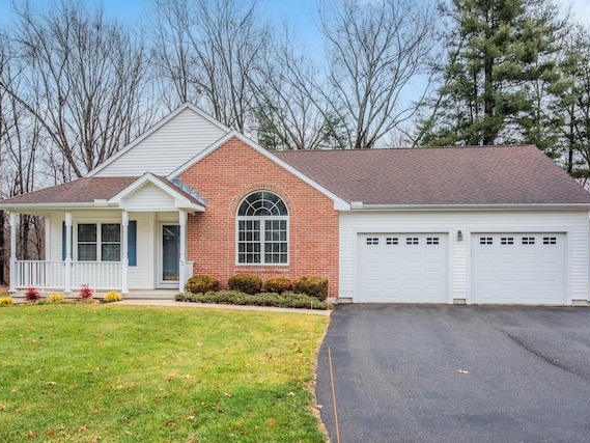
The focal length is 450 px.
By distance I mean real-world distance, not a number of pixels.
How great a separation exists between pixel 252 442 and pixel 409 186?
1161 centimetres

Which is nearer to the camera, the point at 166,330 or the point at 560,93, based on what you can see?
the point at 166,330

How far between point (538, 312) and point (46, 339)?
1136cm

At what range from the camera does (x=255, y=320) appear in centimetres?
988

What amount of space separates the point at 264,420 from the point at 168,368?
2.20 metres

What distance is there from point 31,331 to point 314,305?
6.49 meters

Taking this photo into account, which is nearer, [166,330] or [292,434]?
[292,434]

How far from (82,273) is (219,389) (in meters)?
10.1

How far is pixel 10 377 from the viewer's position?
5.70m

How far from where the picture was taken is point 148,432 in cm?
429

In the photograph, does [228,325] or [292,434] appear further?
[228,325]

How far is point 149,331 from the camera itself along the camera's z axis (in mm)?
8517

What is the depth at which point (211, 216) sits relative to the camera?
45.6ft

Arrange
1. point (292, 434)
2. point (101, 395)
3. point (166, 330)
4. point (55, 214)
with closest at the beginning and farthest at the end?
point (292, 434) → point (101, 395) → point (166, 330) → point (55, 214)

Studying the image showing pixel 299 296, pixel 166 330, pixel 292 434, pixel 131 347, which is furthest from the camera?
pixel 299 296

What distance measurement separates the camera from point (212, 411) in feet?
15.7

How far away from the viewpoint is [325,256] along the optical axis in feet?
44.2

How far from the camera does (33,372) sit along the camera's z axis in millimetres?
5873

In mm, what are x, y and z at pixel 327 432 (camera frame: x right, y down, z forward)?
(316, 2062, 4397)

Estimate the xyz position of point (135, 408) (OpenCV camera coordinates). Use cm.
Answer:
(-170, 199, 482)

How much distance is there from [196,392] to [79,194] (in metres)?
11.0

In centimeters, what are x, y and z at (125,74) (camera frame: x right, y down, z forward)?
(-992, -865, 2661)

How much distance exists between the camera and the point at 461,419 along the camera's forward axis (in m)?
4.76
